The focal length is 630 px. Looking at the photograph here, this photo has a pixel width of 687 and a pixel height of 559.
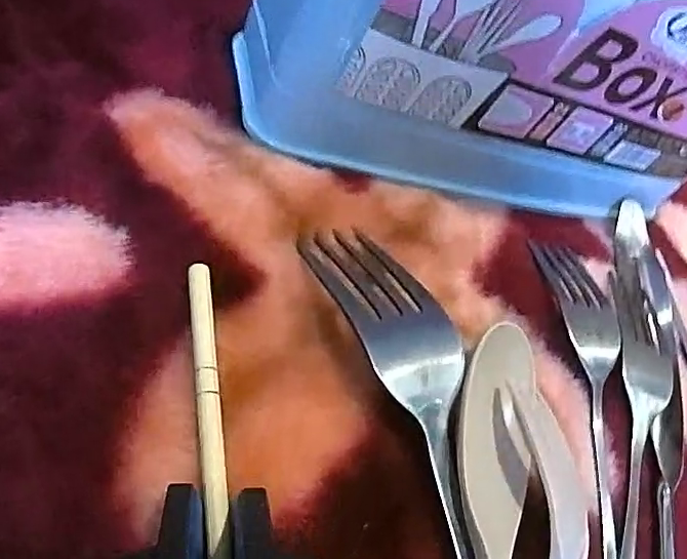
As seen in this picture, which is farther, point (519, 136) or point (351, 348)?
point (519, 136)

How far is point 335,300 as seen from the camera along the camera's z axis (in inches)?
5.76

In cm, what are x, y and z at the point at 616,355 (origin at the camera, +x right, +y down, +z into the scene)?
(8.4, 2.1, 17.9)

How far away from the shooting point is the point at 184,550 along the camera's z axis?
9.2 cm

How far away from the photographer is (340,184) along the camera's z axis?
0.180 m

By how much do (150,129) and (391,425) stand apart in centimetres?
9.9

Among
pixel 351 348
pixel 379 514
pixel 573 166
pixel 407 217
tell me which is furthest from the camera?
pixel 573 166

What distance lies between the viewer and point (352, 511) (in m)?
0.128

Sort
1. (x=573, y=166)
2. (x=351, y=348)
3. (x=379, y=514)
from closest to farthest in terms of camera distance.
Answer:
1. (x=379, y=514)
2. (x=351, y=348)
3. (x=573, y=166)

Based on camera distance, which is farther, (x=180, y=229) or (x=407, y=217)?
(x=407, y=217)

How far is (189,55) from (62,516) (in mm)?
143

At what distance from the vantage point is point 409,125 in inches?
6.97

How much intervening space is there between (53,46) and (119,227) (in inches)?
2.84

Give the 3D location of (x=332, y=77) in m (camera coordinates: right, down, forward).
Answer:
(-0.001, -0.053, 0.161)

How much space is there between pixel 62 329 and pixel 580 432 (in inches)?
5.42

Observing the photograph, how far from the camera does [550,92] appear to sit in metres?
0.170

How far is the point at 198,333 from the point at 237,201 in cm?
4.2

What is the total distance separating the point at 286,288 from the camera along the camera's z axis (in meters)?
0.152

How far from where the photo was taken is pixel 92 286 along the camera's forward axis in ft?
0.428

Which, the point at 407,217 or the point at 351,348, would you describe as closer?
the point at 351,348

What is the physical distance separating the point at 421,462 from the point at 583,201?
0.130 metres

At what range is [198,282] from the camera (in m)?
0.140

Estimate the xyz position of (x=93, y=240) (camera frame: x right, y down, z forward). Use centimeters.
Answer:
(-5.7, -1.0, 13.7)
